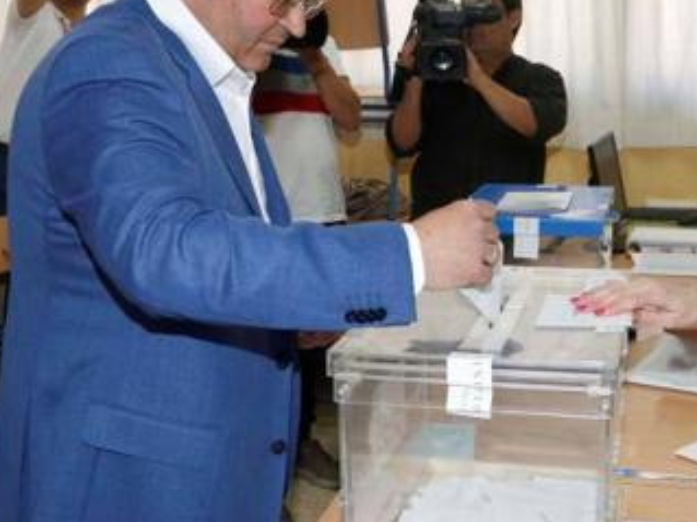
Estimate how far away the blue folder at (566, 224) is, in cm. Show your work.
Edge pixels: (472, 196), (613, 198)
Physical size ~ 32.4 cm
Size in the image = sqrt((613 - 472)**2 + (198 - 196)**2) = 141 px
Focal length ~ 1060 px
Depth = focal length * physical size / size in the image = 1060 * 32.4 / 141 = 243.6 cm
